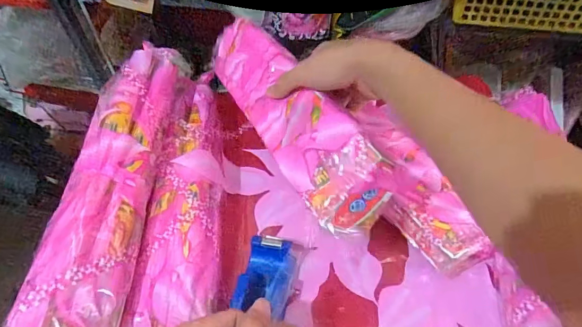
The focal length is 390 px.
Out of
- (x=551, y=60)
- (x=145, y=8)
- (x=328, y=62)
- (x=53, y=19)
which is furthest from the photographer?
(x=53, y=19)

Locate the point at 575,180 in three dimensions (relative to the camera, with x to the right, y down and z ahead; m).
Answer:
(0.169, 0.010, 0.230)

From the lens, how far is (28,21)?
1087 millimetres

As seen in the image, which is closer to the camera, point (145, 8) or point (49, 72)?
point (145, 8)

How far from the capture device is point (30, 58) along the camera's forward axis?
3.828ft

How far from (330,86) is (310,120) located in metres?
0.040

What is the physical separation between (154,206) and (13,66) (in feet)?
3.543

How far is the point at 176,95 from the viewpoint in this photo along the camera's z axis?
0.557 metres

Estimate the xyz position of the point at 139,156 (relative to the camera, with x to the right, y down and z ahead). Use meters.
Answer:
(-0.174, -0.008, 0.443)

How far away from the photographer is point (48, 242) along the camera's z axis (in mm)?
357

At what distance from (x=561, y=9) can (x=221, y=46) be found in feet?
1.736

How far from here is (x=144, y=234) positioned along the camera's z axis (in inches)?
16.53

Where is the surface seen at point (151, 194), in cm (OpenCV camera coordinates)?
(-16.4, 3.7, 45.3)

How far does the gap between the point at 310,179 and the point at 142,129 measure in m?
0.226

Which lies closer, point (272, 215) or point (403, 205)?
point (403, 205)

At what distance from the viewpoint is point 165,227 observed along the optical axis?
42.4 centimetres

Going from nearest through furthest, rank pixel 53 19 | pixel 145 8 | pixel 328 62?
pixel 328 62 → pixel 145 8 → pixel 53 19

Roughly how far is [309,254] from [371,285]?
3.16 inches

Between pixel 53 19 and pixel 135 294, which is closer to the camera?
pixel 135 294

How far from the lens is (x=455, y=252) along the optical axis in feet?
1.315

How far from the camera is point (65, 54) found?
3.760ft

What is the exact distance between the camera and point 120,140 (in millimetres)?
433

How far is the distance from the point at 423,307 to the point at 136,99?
0.415 metres
